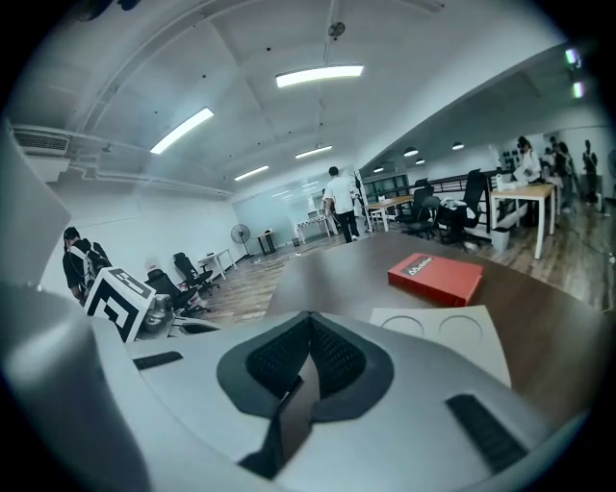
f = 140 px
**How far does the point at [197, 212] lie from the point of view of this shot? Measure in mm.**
3452 mm

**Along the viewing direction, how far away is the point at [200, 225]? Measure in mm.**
3476 mm

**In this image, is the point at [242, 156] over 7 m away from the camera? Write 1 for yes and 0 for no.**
0

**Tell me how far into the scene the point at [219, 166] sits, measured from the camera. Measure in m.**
4.048 m

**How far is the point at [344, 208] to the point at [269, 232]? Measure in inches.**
117.4 in

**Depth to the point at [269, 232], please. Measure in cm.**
489.7 cm

